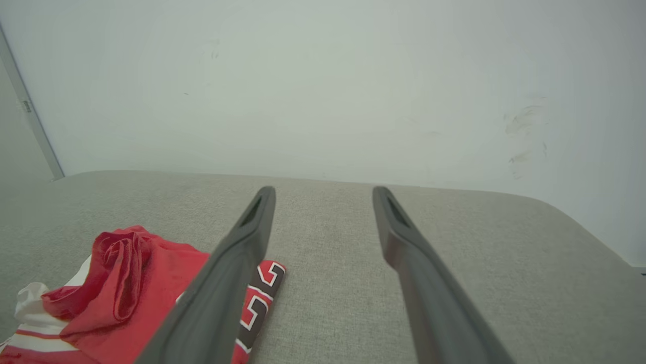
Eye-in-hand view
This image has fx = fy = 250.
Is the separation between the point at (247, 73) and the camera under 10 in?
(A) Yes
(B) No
(B)
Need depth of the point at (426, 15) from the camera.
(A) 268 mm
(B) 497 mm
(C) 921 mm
(B)
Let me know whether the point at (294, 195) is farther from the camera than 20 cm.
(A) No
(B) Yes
(B)
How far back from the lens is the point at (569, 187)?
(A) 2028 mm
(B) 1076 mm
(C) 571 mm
(C)
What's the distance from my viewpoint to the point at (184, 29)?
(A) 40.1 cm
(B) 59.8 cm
(B)
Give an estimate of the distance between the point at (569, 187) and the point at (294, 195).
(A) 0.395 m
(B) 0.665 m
(B)
